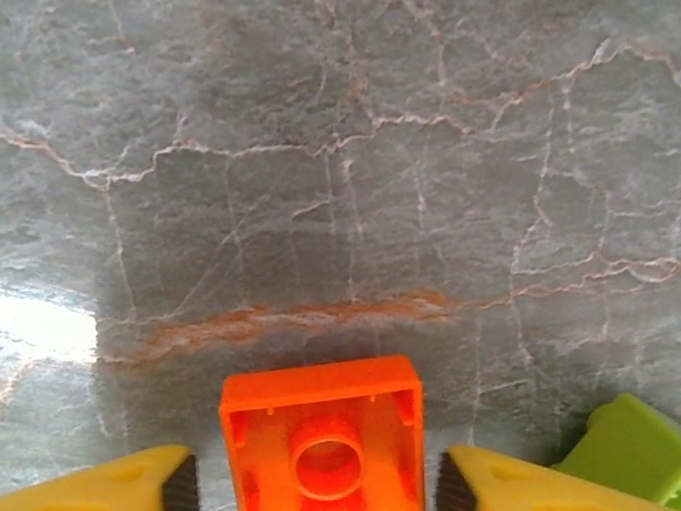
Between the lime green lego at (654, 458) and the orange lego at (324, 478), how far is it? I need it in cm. 5.4cm
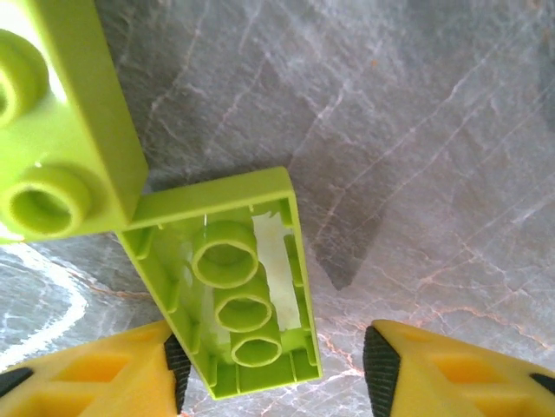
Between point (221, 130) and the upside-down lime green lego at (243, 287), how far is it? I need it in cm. 3.3cm
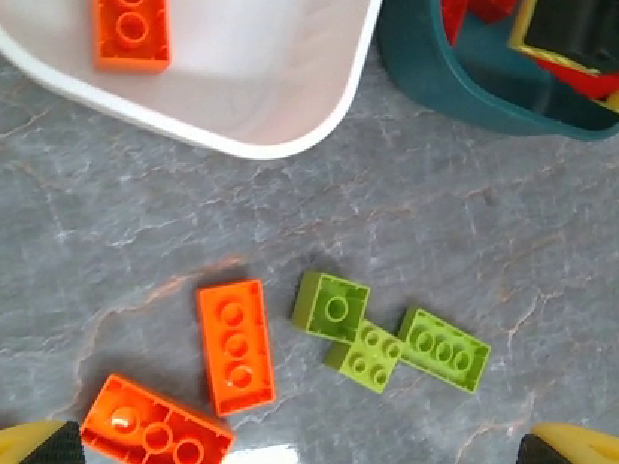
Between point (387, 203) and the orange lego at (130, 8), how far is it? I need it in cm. 17.6cm
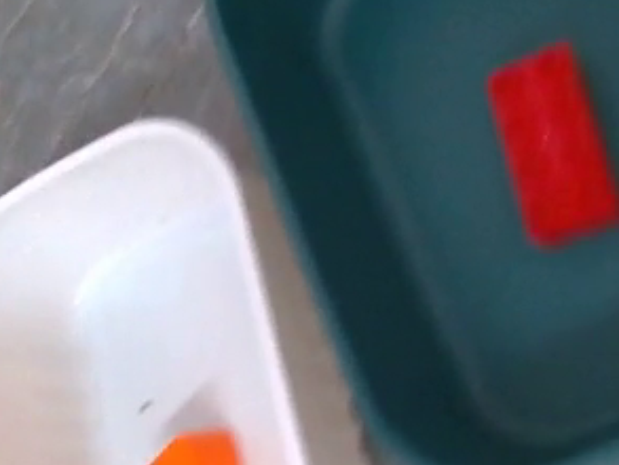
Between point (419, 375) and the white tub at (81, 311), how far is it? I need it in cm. 19.1cm
